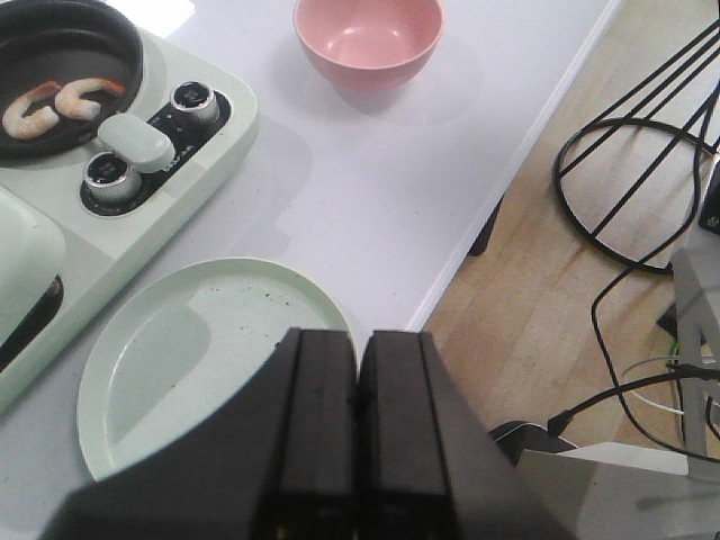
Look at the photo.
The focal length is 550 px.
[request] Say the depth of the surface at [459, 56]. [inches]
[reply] 21.9 inches
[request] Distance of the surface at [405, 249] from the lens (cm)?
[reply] 44.6 centimetres
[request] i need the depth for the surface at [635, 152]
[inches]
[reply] 59.4 inches
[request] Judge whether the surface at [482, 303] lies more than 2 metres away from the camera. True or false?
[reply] false
